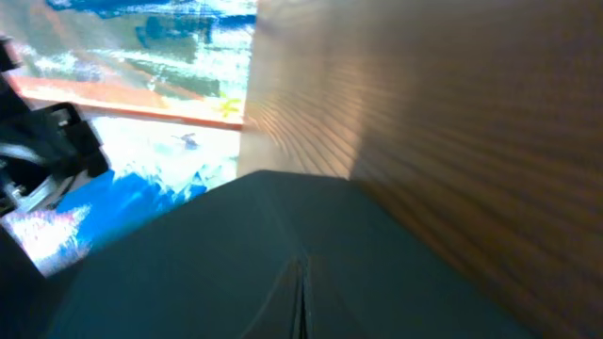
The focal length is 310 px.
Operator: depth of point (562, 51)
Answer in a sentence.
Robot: It's about 118 mm away.
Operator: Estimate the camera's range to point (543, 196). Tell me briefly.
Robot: About 120 mm.
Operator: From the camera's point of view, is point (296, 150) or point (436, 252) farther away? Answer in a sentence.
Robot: Point (296, 150), it's more distant.
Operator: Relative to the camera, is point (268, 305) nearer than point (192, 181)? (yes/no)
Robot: yes
